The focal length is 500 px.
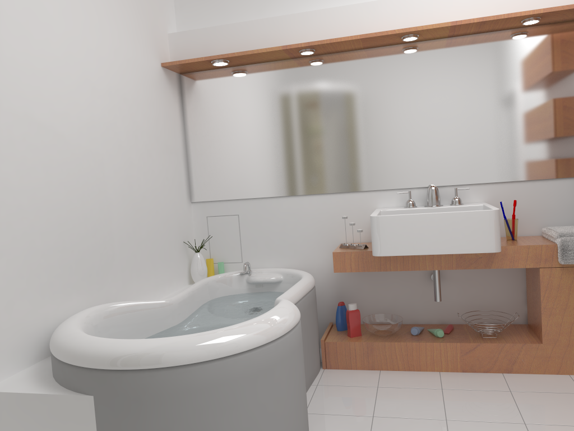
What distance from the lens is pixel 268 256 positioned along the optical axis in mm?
3392

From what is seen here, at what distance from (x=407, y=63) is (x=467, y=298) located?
4.93 ft

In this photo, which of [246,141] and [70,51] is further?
[246,141]

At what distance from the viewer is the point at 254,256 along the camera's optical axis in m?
3.42

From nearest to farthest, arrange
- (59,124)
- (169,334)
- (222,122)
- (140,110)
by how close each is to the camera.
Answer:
(59,124) < (169,334) < (140,110) < (222,122)

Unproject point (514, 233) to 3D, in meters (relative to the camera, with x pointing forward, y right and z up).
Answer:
(2.83, 1.30, -0.10)

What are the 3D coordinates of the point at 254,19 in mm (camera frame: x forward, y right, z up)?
(3272, -212, 1289)

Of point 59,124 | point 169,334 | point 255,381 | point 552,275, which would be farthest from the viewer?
point 552,275

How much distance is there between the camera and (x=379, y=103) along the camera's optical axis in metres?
3.12

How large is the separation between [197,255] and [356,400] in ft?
4.65

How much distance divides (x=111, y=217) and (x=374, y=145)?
164cm

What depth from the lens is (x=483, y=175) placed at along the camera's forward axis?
301 centimetres

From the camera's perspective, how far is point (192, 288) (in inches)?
114

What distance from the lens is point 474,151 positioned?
9.86ft

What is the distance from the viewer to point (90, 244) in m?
2.38

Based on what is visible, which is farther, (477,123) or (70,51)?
(477,123)

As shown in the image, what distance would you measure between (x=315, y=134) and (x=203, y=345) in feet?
6.29

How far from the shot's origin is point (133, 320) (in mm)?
2385

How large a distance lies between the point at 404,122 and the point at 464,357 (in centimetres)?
143

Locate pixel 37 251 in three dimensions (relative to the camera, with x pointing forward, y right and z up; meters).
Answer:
(2.05, -1.03, -0.15)

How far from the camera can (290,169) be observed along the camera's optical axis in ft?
10.8

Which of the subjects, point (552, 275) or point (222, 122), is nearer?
point (552, 275)

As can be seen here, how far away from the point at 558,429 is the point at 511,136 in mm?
1616
